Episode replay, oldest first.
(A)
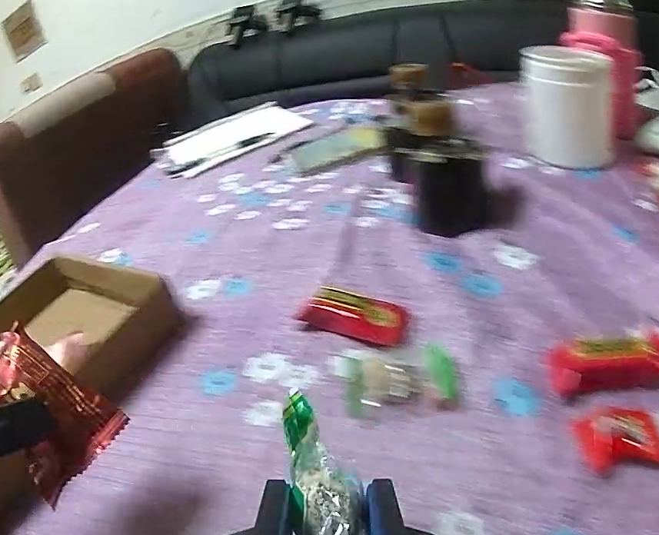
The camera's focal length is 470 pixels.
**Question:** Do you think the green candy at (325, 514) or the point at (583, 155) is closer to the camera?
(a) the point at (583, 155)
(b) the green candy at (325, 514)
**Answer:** b

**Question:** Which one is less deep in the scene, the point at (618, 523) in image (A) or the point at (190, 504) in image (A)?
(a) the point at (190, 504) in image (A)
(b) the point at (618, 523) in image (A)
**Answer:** b

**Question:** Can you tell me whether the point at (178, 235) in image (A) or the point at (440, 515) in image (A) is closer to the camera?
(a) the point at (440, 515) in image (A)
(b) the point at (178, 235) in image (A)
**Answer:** a

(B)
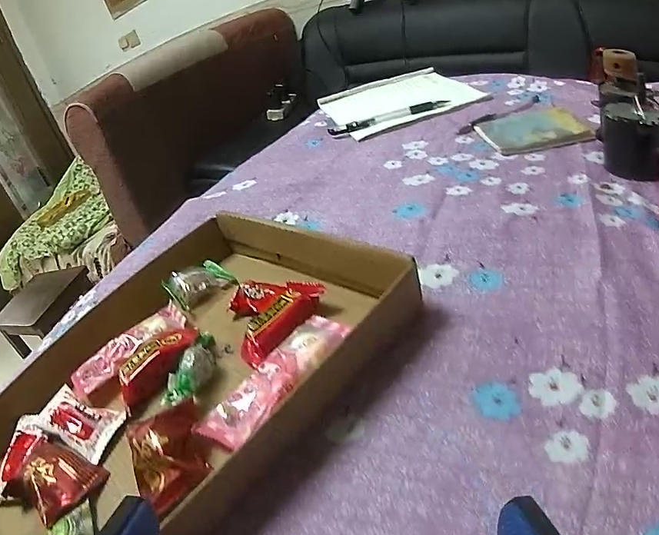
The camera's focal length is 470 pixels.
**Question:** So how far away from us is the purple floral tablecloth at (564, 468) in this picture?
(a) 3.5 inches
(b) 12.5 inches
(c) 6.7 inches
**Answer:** c

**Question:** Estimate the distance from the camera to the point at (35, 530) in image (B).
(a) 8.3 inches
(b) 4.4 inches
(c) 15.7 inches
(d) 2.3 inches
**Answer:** a

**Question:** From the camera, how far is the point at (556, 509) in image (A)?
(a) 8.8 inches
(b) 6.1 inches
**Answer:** b

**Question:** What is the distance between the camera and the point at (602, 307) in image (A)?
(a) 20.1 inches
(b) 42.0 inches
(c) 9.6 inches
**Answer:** c

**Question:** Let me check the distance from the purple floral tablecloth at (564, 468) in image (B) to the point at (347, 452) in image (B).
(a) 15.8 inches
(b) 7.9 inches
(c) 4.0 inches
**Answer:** c

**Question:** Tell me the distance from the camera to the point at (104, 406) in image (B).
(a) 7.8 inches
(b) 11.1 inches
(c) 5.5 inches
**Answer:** b

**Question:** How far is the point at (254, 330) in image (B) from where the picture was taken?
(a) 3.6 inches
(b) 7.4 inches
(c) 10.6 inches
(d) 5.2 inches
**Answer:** c

